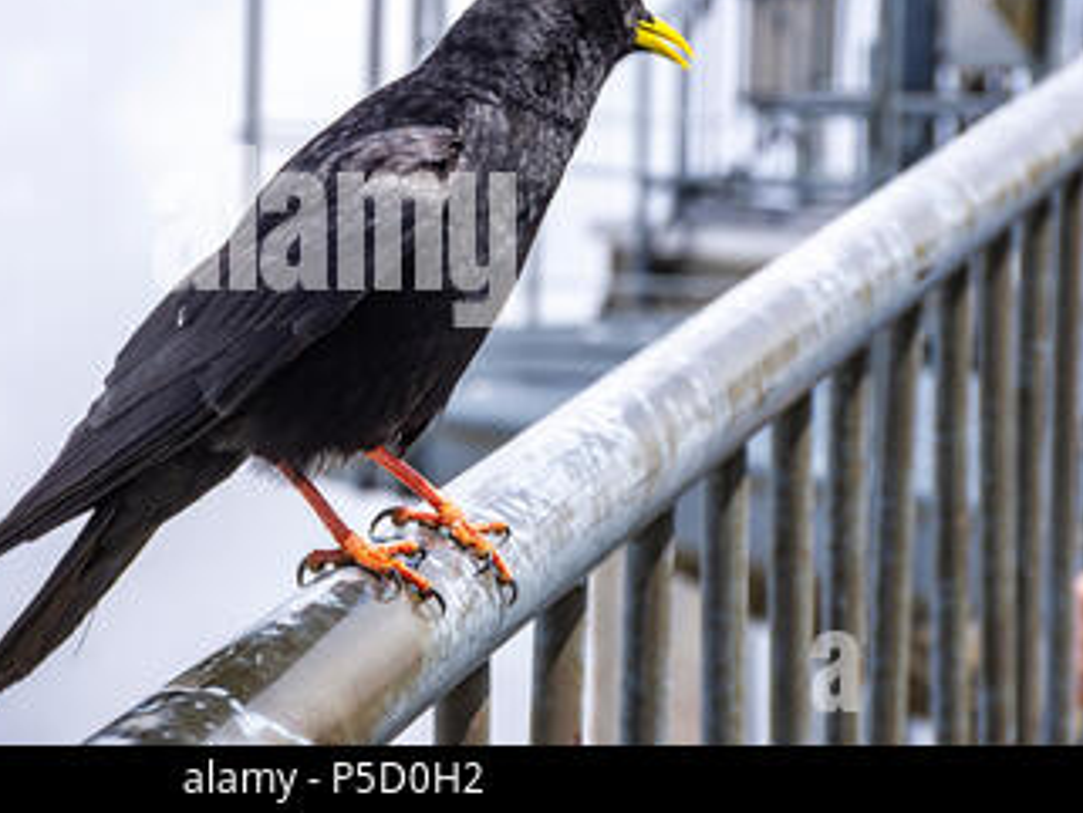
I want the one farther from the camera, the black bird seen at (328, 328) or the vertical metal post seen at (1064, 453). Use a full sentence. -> Of the black bird seen at (328, 328) and the vertical metal post seen at (1064, 453), the one sitting further away is the vertical metal post.
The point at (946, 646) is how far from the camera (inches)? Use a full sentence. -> The point at (946, 646) sits 45.2 inches from the camera.
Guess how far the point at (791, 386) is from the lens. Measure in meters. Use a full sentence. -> The camera sees the point at (791, 386) at a depth of 0.996 meters.
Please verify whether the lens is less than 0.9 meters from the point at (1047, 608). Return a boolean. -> False
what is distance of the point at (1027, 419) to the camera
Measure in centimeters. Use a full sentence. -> The z-distance from the camera to the point at (1027, 419) is 120.6 centimeters.
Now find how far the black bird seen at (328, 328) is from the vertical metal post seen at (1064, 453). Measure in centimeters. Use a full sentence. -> The real-world distance between the vertical metal post seen at (1064, 453) and the black bird seen at (328, 328) is approximately 41.5 centimeters.
